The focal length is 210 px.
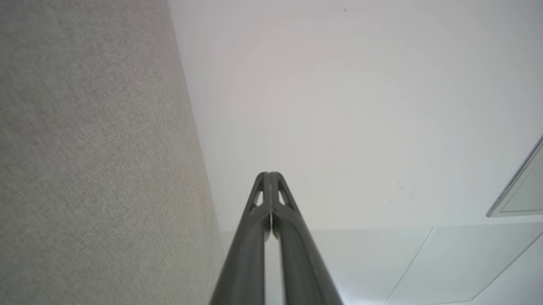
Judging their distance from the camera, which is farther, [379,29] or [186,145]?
[379,29]

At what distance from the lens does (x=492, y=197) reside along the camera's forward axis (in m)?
0.652

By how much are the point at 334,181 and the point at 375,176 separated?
122mm

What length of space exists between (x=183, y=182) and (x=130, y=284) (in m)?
0.149

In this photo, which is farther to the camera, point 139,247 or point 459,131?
point 459,131

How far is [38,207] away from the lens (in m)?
0.124

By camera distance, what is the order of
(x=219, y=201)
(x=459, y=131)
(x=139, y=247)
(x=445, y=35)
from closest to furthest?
(x=139, y=247) < (x=445, y=35) < (x=459, y=131) < (x=219, y=201)

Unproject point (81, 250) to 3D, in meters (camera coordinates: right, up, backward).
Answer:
(-0.145, -0.082, -0.153)

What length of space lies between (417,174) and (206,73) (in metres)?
0.671

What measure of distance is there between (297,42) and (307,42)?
0.077 feet

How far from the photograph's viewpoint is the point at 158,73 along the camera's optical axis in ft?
0.866

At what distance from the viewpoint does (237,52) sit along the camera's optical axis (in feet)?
1.617

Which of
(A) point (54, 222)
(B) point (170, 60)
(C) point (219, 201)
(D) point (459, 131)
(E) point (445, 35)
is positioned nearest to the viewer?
(A) point (54, 222)

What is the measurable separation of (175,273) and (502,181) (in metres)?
0.924

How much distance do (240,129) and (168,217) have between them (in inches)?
13.94

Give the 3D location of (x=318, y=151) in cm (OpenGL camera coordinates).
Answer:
(14.2, -2.2, -62.1)

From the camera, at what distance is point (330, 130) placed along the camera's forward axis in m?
0.580

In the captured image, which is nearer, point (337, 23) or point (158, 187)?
point (158, 187)

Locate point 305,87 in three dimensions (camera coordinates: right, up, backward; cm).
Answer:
(8.6, 14.2, -52.5)

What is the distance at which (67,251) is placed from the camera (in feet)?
0.467

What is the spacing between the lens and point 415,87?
1.598ft

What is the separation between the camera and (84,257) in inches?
6.12

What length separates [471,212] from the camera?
690 mm
